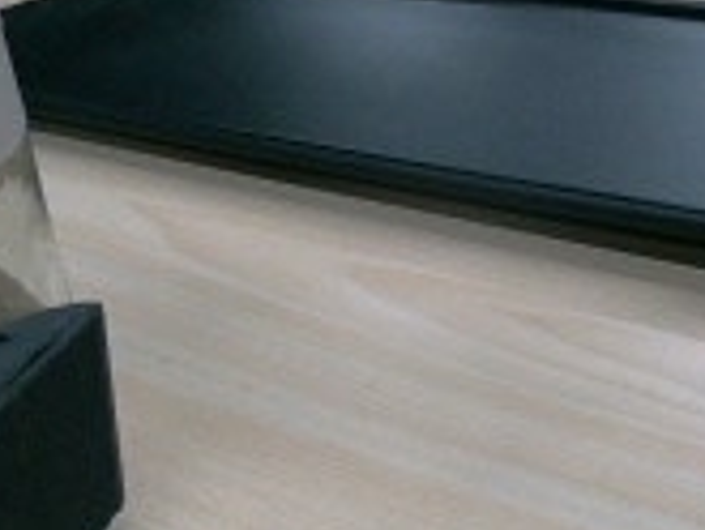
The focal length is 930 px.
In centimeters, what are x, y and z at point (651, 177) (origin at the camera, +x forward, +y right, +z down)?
(33.8, 11.2, -3.3)

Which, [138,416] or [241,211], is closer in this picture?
[138,416]

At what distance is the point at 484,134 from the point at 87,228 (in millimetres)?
161

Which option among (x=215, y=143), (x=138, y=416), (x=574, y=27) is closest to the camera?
(x=138, y=416)

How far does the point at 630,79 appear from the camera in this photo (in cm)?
43.0

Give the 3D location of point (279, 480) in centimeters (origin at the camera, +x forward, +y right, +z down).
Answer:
(23.4, -1.8, 5.4)

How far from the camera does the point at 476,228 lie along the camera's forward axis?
0.342 m

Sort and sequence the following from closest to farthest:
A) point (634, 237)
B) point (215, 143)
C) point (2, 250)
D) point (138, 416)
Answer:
point (2, 250) < point (138, 416) < point (634, 237) < point (215, 143)

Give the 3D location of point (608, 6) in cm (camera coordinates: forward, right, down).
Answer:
(52.7, 14.9, -14.9)

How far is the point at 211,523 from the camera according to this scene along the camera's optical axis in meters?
0.224

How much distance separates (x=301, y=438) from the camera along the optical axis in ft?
0.811

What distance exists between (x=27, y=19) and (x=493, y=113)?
31.3 centimetres

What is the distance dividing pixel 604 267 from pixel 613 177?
0.045 metres

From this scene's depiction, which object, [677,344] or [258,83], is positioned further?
[258,83]

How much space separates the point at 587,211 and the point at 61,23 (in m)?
0.364

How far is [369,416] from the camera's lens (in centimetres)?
25.3

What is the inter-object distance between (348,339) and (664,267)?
0.112m

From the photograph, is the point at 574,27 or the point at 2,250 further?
the point at 574,27

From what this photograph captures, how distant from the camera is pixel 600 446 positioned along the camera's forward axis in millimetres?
236

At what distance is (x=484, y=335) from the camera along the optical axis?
0.927ft

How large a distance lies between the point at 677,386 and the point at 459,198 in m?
0.125

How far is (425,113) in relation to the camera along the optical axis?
0.405 metres

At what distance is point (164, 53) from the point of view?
0.499 m
